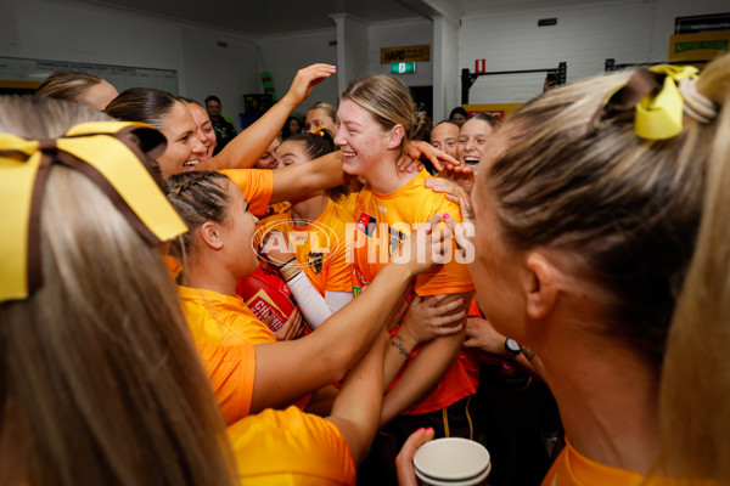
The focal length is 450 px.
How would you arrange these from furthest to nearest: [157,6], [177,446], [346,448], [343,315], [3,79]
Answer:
[157,6], [3,79], [343,315], [346,448], [177,446]

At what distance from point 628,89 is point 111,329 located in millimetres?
751

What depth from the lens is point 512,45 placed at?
381 inches

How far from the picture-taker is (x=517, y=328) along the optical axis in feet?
2.91

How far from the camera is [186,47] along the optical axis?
10.6 meters

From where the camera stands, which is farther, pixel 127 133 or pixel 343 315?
pixel 343 315

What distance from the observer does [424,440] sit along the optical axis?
1.23 meters

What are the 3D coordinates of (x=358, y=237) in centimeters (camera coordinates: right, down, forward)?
(-3, -3, 218)

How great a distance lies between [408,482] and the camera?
109 centimetres

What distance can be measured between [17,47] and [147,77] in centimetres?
243

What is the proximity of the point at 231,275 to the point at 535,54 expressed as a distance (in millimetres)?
9856

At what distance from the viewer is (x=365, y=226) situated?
2240 millimetres

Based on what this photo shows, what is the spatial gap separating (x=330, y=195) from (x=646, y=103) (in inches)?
95.0

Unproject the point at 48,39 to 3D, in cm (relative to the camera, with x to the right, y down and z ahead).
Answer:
(-575, -370, 809)

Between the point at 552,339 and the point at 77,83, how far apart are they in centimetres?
231

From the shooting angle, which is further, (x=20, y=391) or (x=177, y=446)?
(x=177, y=446)

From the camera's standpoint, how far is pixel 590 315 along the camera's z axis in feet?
2.37

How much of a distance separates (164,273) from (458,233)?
918 millimetres

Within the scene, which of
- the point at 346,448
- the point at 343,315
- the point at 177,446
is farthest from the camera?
the point at 343,315

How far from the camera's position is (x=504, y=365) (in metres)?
2.15

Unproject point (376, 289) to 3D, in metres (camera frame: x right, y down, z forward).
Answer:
(0.04, 0.15, 1.39)

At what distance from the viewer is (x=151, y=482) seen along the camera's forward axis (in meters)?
0.56

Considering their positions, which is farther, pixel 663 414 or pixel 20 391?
pixel 663 414
